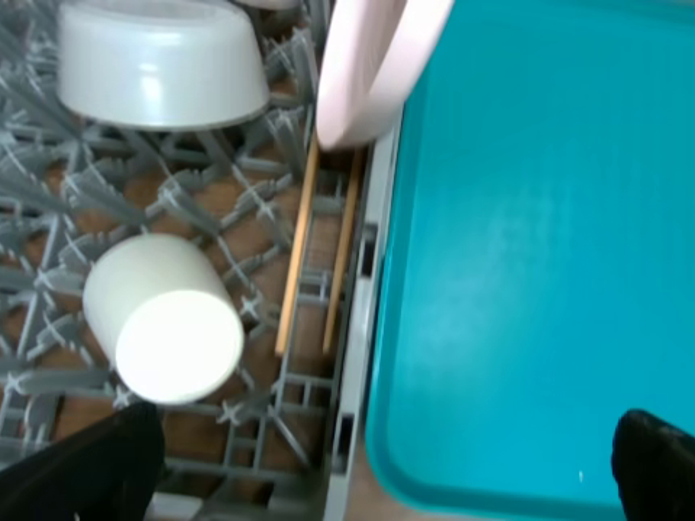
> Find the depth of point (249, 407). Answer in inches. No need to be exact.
10 in
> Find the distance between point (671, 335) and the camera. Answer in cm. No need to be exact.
33 cm
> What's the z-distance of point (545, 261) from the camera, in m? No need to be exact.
0.34 m
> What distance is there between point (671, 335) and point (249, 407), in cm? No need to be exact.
30 cm
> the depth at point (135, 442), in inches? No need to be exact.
4 in
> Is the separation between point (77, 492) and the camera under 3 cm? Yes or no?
no
